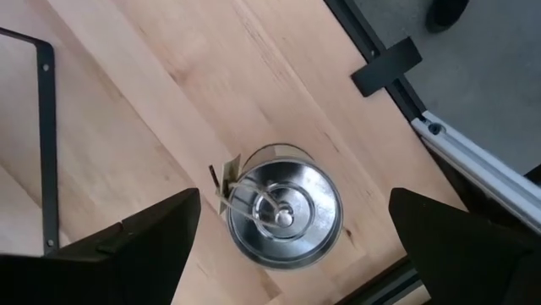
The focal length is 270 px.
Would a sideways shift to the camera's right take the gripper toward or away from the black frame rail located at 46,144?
Away from.
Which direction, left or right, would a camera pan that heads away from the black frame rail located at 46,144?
Right.
